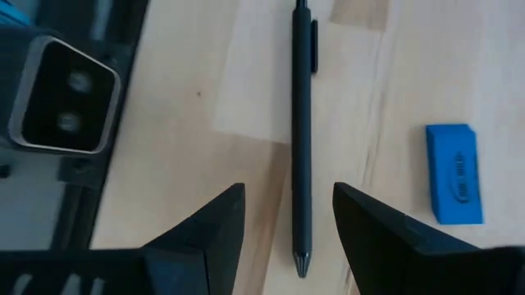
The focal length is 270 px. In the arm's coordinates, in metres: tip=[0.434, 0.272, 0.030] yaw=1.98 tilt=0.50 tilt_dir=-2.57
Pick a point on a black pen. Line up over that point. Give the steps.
Black pen: at (303, 139)
Where the gripper would land: (293, 191)
Offset right in the image ≈ 0.005 m
Offset up in the image ≈ 0.026 m
Image right, in the arm's axes = (cos(yaw), sin(yaw)) = (cos(1.98), sin(1.98)) = (-0.398, 0.917)
Image up, in the arm's axes = (-sin(yaw), cos(yaw)) = (-0.917, -0.398)
Move = offset right × image right + offset up × image up = 0.005 × (-0.398, 0.917) + 0.026 × (-0.917, -0.398) = (-0.026, -0.006) m
Target = tip + move = (0.434, 0.272) + (-0.026, -0.006) = (0.408, 0.266) m
Length of the move = √((-0.026)² + (-0.006)²) = 0.027 m
Lined up before the move (within 0.02 m)? 0.027 ≥ 0.02, so no
